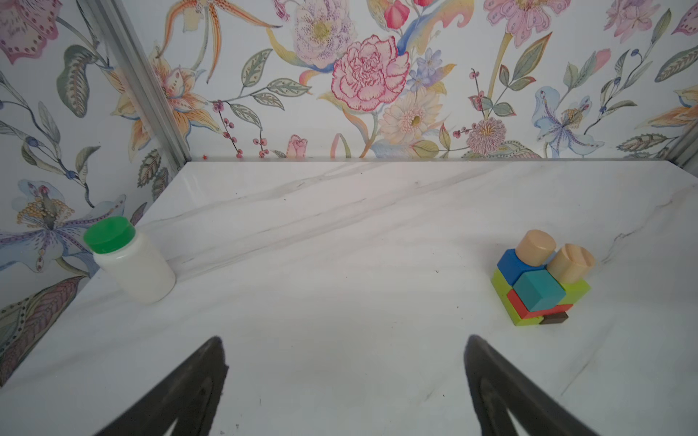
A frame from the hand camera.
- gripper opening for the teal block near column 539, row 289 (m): 0.041
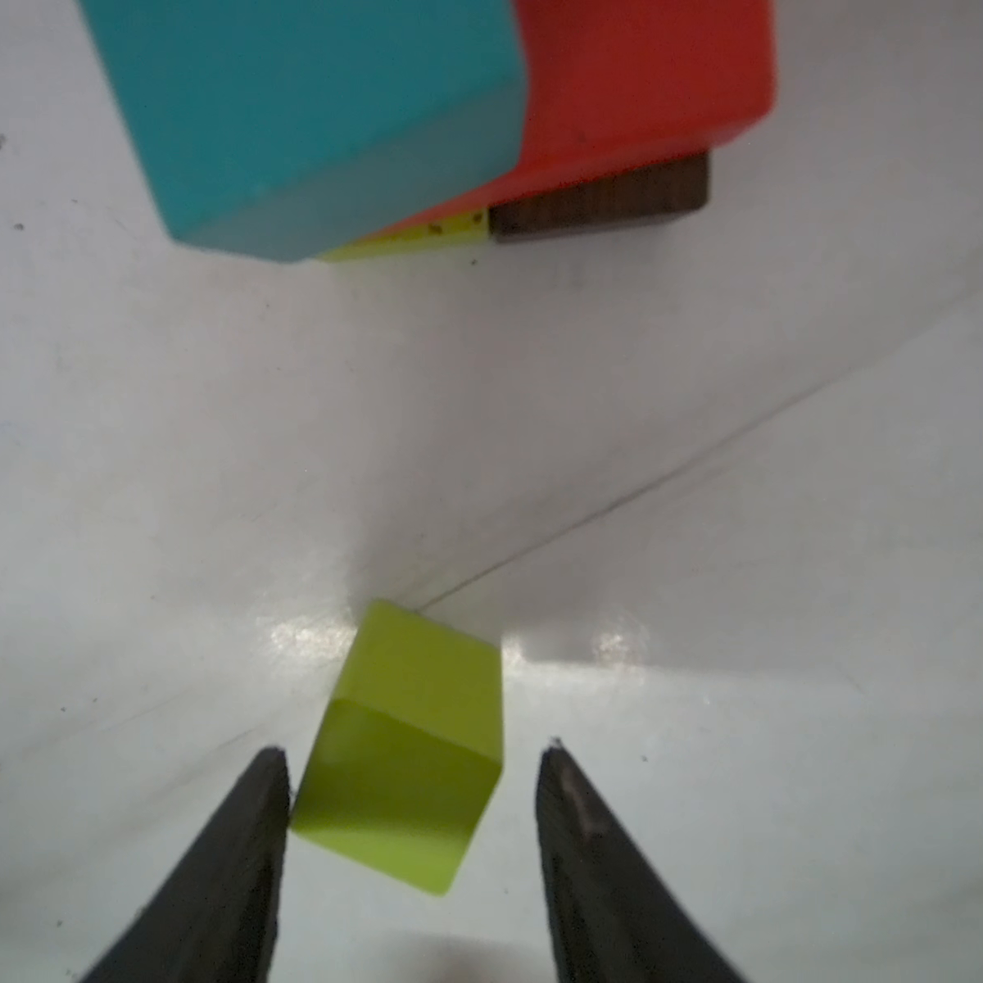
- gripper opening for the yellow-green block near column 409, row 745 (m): 0.029
